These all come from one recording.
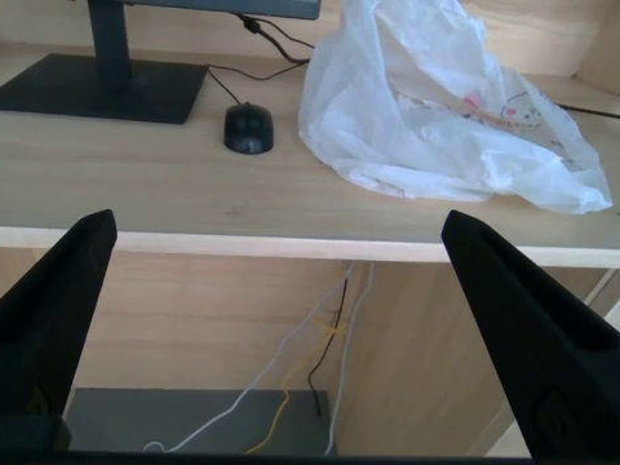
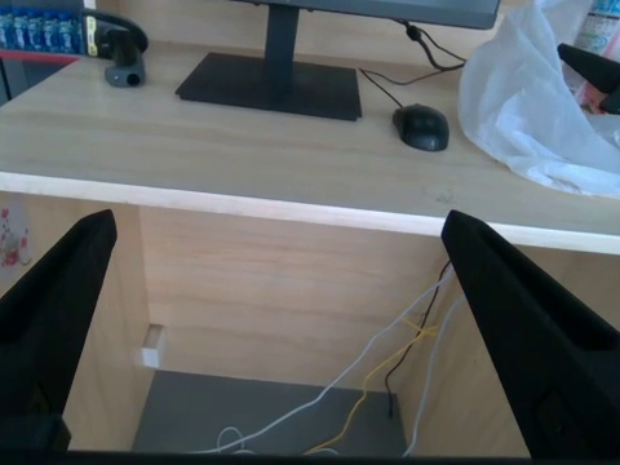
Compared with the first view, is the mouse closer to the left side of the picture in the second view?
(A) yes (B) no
B

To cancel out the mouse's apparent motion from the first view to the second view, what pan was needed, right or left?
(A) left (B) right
B

